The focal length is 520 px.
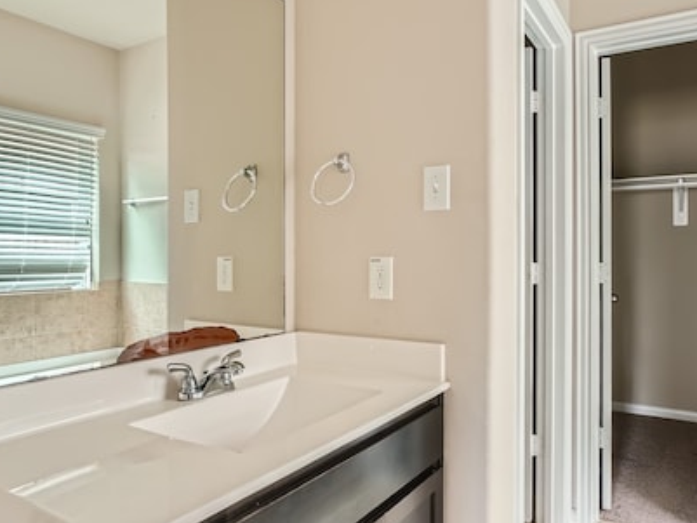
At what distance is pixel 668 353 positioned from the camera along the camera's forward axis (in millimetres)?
3288

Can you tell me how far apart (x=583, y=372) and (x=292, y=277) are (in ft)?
4.29

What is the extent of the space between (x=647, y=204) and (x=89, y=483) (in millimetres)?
3556

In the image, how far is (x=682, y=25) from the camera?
1858mm

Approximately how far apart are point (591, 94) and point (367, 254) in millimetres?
1334

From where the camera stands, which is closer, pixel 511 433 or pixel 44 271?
pixel 44 271

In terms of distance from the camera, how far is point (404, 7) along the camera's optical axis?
146 centimetres

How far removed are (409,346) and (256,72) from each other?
0.95 metres

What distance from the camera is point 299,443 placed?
961 mm

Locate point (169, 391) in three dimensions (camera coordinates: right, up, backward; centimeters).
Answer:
(-42, -31, -134)

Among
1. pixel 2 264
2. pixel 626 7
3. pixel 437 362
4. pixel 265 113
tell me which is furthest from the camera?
pixel 626 7

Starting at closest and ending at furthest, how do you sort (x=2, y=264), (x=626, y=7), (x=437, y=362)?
1. (x=2, y=264)
2. (x=437, y=362)
3. (x=626, y=7)

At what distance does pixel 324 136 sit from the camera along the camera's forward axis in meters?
1.64

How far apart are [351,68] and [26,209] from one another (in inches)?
36.0

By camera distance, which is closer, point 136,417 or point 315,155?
point 136,417

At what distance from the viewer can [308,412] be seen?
1260 millimetres

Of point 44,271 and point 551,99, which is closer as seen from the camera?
point 44,271

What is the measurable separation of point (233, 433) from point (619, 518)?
1.83m

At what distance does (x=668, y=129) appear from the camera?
3.21 m

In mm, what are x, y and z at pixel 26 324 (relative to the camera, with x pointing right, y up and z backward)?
(-635, -125, -1161)

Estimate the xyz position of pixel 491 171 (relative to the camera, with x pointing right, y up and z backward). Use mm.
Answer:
(379, 238, -1320)

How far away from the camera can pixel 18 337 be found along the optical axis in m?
1.15

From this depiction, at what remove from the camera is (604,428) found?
7.25 feet
